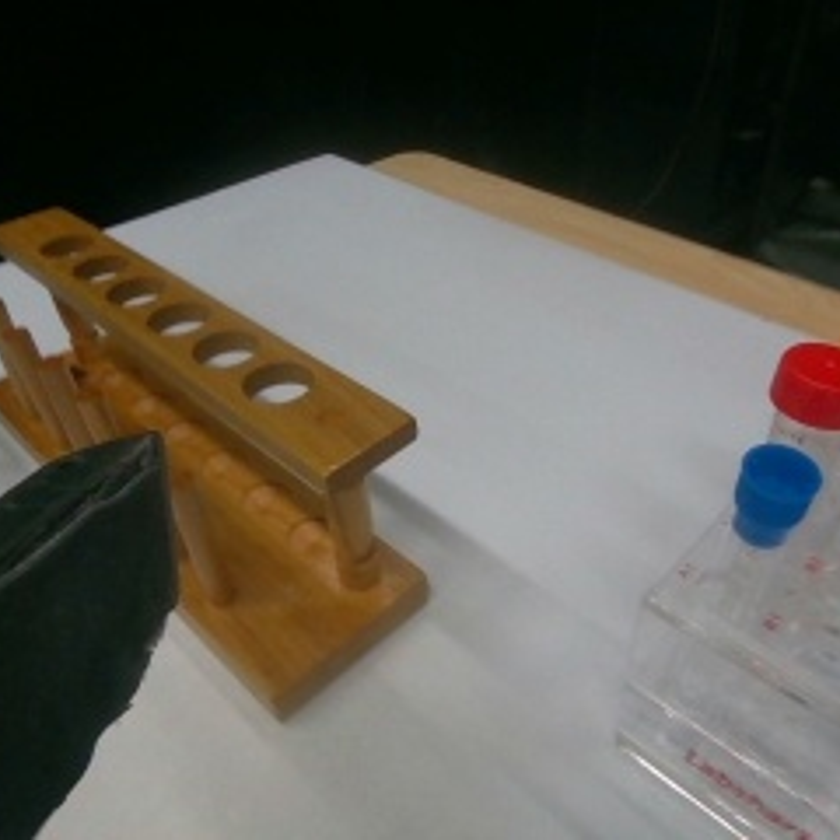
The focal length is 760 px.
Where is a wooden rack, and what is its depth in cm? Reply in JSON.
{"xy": [281, 435], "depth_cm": 22.2}
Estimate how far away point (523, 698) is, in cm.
24.9
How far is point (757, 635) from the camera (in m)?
0.184
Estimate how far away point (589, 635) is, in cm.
26.7
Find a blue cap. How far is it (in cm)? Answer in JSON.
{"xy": [778, 488], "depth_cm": 15.7}
